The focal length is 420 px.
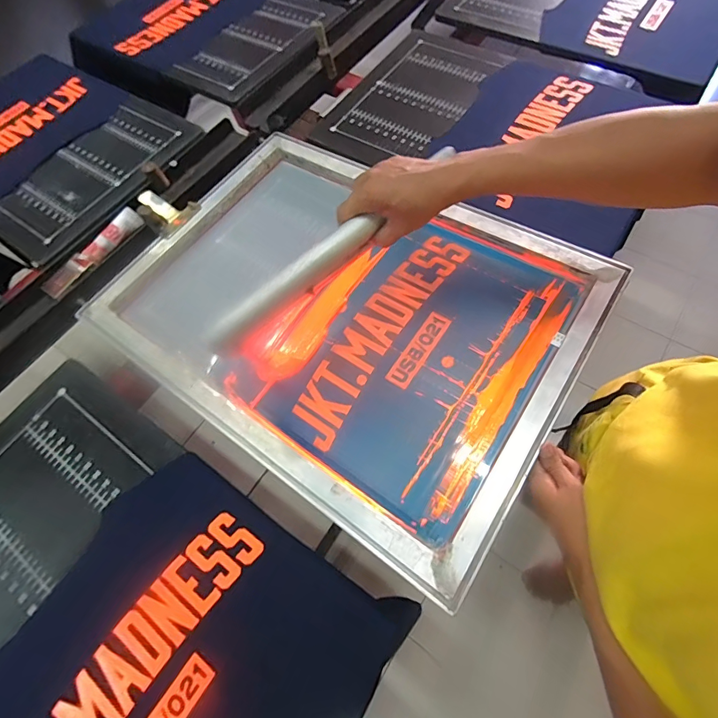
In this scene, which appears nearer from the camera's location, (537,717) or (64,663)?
(64,663)

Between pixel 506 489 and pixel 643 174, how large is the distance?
330 mm

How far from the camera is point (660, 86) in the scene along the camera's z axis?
0.712 meters

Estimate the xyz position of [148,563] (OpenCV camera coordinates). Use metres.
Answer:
(-0.247, 0.240, 0.546)

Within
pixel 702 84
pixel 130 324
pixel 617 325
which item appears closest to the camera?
pixel 130 324

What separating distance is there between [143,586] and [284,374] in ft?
0.950

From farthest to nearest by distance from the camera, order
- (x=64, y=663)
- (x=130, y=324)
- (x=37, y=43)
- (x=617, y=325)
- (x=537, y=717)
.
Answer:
1. (x=37, y=43)
2. (x=617, y=325)
3. (x=537, y=717)
4. (x=130, y=324)
5. (x=64, y=663)

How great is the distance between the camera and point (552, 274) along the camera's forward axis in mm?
570

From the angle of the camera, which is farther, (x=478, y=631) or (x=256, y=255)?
(x=478, y=631)

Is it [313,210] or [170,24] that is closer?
[313,210]

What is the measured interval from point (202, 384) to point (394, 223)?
13.34 inches

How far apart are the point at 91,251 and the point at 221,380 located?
34.2cm

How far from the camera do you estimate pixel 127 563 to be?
1.808 feet

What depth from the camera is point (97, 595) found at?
54.1 cm

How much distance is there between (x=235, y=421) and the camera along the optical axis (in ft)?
1.801

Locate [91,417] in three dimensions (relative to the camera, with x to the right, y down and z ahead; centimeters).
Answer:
(-36.8, 7.8, 63.0)

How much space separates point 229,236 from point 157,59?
586mm

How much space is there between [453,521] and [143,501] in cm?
38.7

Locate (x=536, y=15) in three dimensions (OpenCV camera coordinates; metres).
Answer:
(0.382, -0.742, 0.831)

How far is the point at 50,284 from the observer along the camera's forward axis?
70.7 cm

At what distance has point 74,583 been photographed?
0.549 m

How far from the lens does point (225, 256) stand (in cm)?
69.9

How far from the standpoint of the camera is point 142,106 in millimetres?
894
